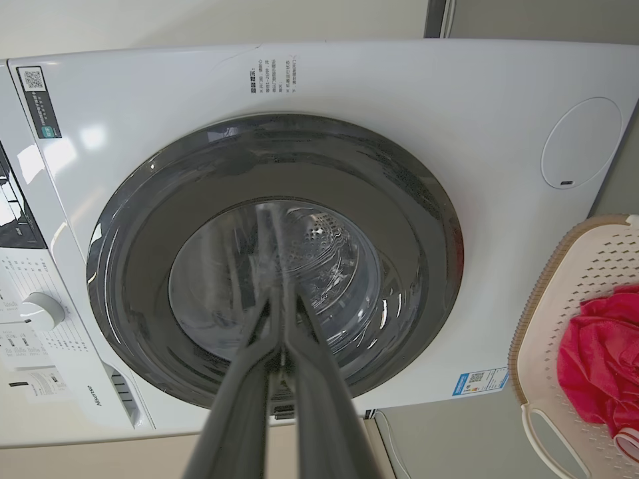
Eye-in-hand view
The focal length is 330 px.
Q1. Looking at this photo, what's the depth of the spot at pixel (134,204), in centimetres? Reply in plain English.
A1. 31.6 cm from the camera.

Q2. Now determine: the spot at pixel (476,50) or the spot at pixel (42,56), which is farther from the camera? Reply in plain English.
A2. My answer is the spot at pixel (476,50).

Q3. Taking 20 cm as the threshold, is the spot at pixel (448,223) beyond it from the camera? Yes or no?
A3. Yes.

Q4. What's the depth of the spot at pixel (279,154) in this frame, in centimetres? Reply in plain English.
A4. The spot at pixel (279,154) sits about 32.0 cm away.

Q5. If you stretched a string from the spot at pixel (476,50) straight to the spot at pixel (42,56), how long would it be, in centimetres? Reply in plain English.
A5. The distance is about 42.3 cm.

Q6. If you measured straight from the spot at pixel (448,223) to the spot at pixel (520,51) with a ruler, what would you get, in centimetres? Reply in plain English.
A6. I get 19.1 cm.

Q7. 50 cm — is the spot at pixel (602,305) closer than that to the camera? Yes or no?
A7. Yes.

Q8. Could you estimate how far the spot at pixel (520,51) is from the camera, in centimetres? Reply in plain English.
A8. It's roughly 35.4 cm from the lens.

